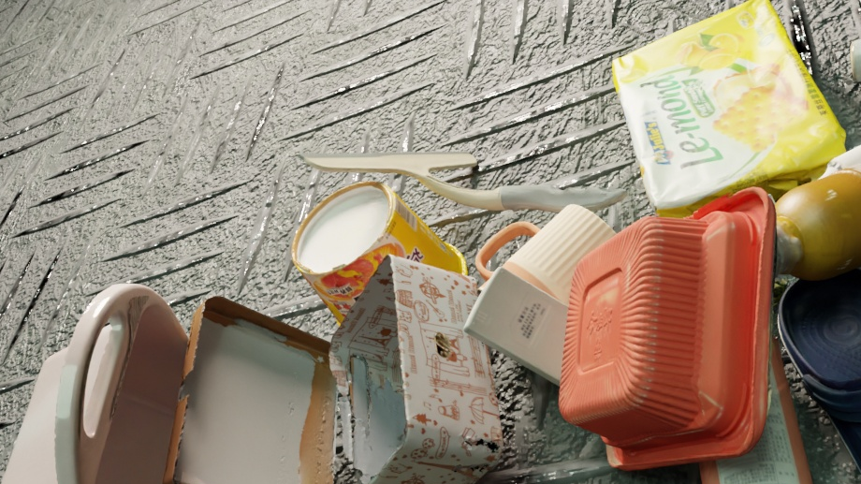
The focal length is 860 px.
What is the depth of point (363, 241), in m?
0.74
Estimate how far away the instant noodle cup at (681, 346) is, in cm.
55.3
